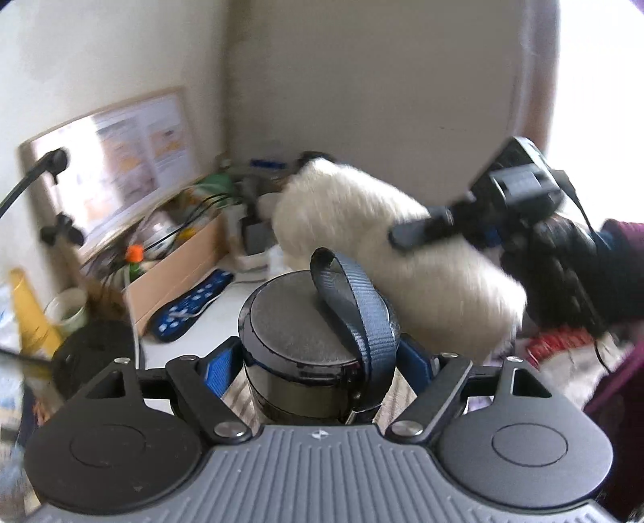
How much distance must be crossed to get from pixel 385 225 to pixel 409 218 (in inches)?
0.60

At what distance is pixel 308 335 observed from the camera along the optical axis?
116mm

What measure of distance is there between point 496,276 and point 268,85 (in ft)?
2.318

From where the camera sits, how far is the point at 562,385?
0.515 meters

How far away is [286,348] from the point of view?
0.361ft

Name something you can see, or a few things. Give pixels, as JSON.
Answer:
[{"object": "bright window", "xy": [600, 101]}]

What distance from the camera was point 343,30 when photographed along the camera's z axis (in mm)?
516

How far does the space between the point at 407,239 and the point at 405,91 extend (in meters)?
0.557

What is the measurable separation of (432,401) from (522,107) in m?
0.690

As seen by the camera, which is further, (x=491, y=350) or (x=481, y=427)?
(x=491, y=350)

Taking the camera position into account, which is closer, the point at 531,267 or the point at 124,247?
the point at 531,267

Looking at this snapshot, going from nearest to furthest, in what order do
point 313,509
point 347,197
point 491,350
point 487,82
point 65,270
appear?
point 313,509
point 491,350
point 347,197
point 65,270
point 487,82

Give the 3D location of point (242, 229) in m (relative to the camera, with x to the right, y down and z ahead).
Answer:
(-0.139, -0.071, 0.544)

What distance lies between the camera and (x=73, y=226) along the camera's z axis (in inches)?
10.74

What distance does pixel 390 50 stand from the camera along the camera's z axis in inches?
20.21

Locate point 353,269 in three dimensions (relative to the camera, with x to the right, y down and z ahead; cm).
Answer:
(1.6, 0.0, 13.4)

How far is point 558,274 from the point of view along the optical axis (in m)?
0.179

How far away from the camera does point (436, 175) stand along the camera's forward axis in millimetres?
634
